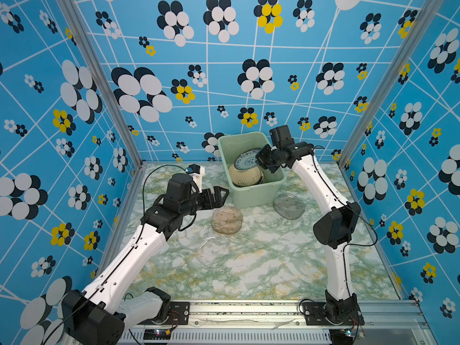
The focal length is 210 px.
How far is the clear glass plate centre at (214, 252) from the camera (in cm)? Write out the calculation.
Edges: (203, 242), (224, 263)
True span ~ 12.4 cm
Apparent span = sqrt((224 - 203)**2 + (263 - 242)**2) = 30 px
Depth = focal length * true span / apparent span = 210 * 12.4 / 30 = 86.8 cm
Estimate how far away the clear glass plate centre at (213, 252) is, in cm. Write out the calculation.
Edges: (202, 263), (224, 241)
True span ~ 12.4 cm
Apparent span = sqrt((224 - 202)**2 + (263 - 241)**2) = 31 px
Depth = focal length * true span / apparent span = 210 * 12.4 / 31 = 84.0 cm
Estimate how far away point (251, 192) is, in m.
0.89
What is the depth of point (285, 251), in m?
0.90
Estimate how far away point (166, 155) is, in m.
1.23
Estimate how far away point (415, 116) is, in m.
0.78
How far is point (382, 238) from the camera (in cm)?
94.3
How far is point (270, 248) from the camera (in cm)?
91.0
